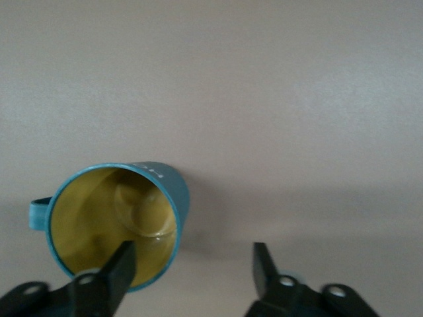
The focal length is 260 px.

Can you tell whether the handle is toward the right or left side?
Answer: left
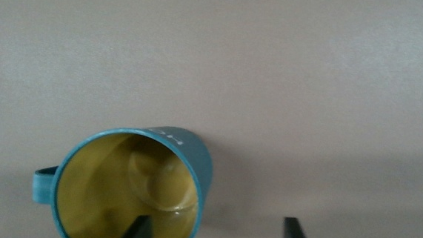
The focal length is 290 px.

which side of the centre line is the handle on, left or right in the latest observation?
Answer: left
